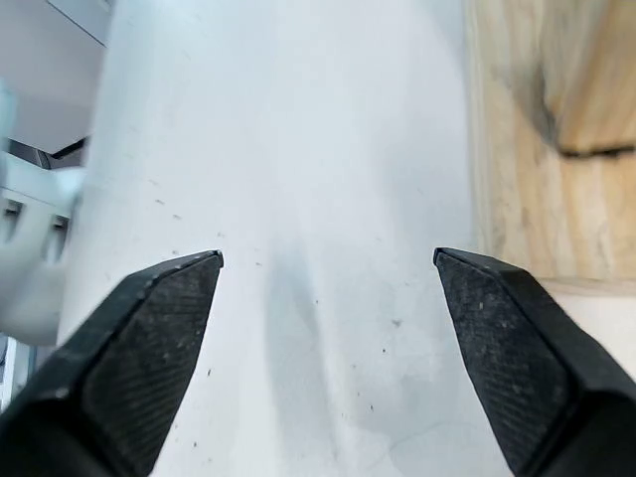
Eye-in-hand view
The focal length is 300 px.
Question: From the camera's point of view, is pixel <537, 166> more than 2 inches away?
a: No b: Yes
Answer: b

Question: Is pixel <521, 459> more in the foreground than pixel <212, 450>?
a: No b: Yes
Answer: b

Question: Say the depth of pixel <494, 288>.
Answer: 3 inches.

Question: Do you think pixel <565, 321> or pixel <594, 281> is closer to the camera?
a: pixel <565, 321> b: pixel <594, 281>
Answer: a

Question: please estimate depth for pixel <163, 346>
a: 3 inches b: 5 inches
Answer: a

